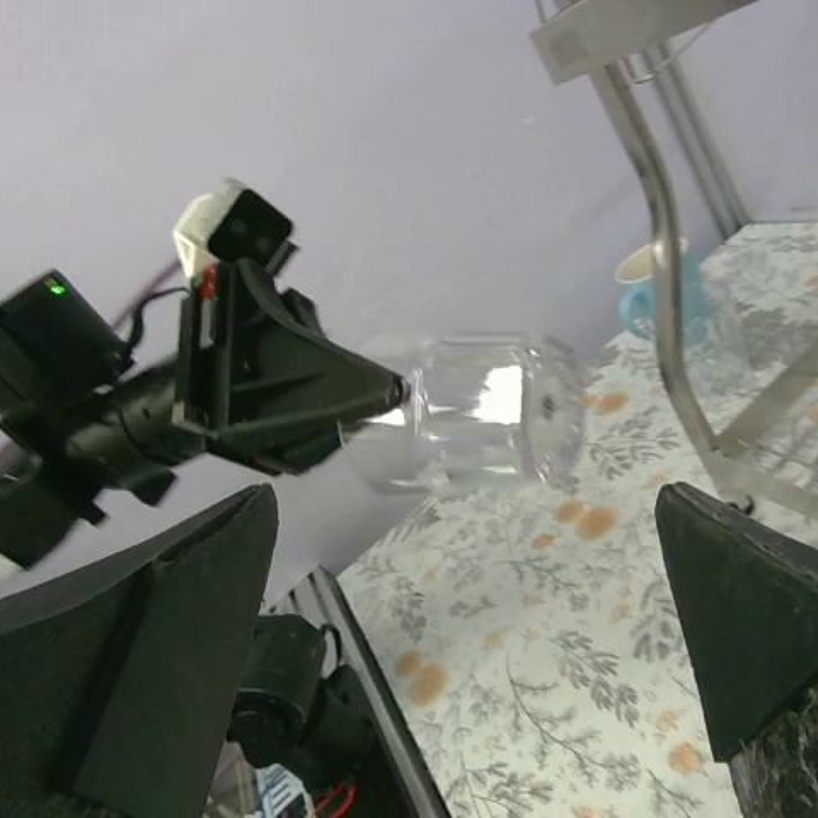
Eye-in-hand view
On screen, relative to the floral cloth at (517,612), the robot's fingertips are higher.
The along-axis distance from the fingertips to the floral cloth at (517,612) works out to 16 centimetres.
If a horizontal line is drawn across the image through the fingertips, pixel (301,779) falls below it.
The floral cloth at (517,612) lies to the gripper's right.
